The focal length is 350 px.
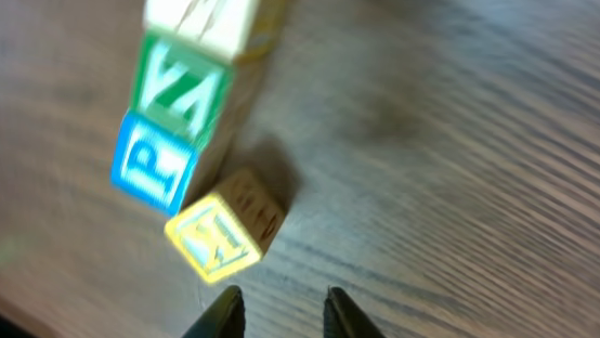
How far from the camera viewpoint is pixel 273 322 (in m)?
0.175

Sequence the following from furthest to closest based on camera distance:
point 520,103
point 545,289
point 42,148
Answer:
point 42,148 > point 545,289 > point 520,103

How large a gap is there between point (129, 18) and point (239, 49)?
66mm

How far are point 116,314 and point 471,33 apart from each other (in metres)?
0.231

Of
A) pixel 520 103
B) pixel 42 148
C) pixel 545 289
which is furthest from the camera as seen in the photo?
pixel 42 148

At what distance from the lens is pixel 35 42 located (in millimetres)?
149

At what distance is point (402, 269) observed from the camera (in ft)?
0.479

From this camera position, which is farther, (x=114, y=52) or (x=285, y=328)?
(x=285, y=328)

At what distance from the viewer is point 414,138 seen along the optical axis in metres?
0.126

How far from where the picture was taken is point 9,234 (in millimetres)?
204

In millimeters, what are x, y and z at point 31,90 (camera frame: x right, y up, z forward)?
(-126, 37, 159)

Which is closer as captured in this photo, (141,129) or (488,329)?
(141,129)

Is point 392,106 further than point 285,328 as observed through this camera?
No

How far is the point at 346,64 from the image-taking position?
122 mm

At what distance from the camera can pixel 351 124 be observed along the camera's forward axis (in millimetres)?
129

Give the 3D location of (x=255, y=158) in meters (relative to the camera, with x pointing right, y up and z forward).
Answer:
(-0.019, 0.004, 0.144)

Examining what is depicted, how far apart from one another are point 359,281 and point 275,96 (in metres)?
0.086

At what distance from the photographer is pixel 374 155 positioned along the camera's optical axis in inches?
5.17

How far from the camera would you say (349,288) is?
0.514 feet

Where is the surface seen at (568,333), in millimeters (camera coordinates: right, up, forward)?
(104, -64, 139)

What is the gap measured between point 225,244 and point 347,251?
5.4cm

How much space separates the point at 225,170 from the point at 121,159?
0.042m

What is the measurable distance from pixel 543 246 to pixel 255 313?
5.06 inches
